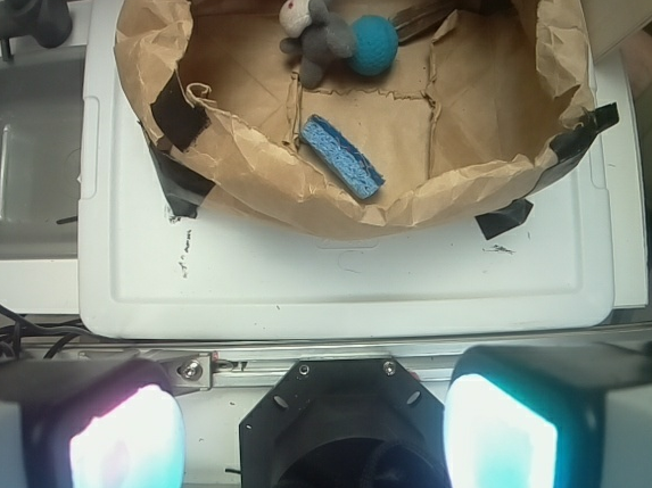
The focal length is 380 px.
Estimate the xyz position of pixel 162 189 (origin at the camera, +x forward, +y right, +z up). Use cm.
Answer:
(27.9, -12.5, 4.2)

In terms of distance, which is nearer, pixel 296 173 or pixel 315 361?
pixel 296 173

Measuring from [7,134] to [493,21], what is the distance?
0.421 m

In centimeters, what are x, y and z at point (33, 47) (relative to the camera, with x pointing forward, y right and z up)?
(29.0, -25.3, 17.3)

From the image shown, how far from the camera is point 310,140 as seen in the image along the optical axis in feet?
0.853

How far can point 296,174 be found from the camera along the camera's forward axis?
0.159 meters

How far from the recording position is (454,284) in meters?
0.282

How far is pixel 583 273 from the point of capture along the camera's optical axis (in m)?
0.286

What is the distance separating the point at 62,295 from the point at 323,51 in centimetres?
27.0

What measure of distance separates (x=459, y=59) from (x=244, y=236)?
0.706 feet

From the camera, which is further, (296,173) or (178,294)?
(178,294)

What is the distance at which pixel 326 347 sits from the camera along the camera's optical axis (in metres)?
0.274

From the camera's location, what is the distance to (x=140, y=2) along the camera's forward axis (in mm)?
179

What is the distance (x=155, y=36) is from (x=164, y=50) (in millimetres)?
11

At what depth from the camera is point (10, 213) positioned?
0.943 feet

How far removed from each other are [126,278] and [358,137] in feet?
0.681

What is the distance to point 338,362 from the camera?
0.854 feet

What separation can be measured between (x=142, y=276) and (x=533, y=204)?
0.292 m

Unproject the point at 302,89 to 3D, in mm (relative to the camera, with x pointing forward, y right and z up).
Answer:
(289, -18, 120)

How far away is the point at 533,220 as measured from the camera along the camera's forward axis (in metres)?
0.289
